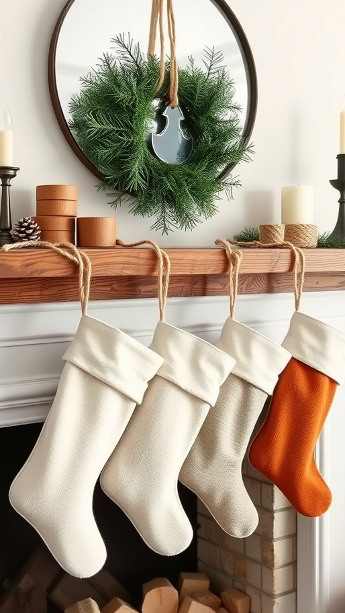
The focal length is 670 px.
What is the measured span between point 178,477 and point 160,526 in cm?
17

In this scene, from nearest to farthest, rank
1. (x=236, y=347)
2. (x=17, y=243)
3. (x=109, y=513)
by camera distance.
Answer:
1. (x=17, y=243)
2. (x=236, y=347)
3. (x=109, y=513)

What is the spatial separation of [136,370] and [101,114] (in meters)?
0.51

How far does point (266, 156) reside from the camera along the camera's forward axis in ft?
5.42

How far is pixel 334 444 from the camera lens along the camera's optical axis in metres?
1.69

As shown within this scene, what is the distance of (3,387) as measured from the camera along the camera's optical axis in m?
1.24

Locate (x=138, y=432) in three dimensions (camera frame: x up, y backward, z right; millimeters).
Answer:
(-235, -1246, -63)

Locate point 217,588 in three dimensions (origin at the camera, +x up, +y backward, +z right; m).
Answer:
(-0.76, -1.78, 0.12)

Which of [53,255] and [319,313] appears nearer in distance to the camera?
[53,255]

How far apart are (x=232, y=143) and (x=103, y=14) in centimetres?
39

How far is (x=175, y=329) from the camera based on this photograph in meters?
1.25

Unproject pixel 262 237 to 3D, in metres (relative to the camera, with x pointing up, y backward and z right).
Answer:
(0.15, -1.48, 0.20)

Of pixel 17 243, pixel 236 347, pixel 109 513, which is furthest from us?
pixel 109 513

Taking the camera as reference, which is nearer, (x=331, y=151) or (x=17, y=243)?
(x=17, y=243)

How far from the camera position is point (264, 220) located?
5.45 ft

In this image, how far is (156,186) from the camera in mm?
1389

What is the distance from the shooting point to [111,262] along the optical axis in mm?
1205

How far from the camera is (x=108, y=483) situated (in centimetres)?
124

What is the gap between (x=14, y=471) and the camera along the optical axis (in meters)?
1.46

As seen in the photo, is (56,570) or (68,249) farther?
(56,570)

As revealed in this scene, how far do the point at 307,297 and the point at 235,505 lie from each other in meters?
0.54

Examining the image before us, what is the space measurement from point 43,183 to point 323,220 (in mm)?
774

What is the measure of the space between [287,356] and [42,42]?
0.80m
